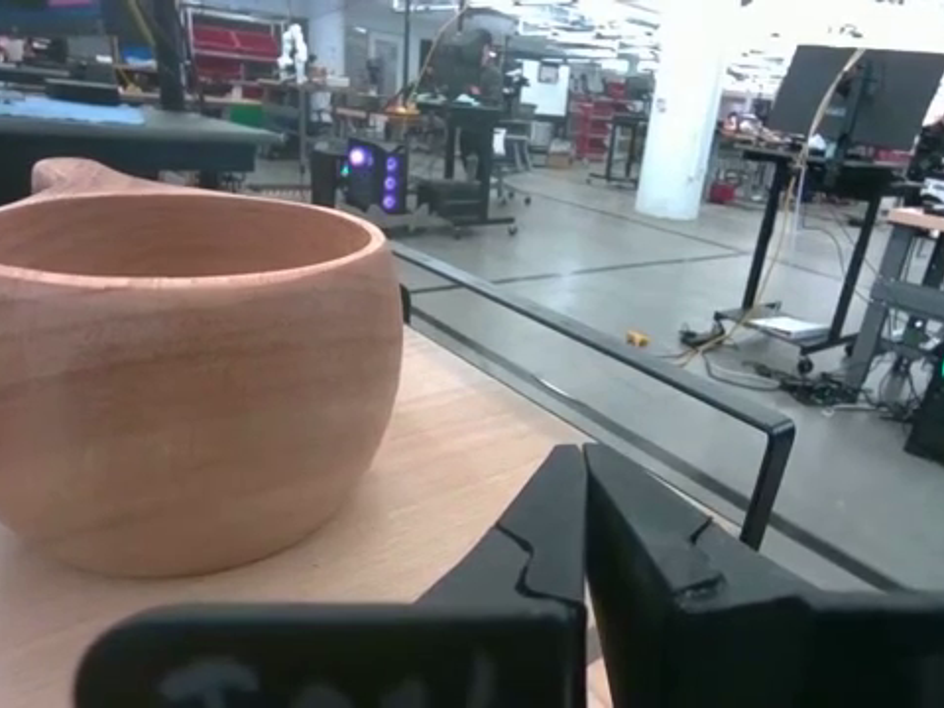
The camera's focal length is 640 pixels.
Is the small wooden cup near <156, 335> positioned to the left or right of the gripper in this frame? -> Hmm, left.
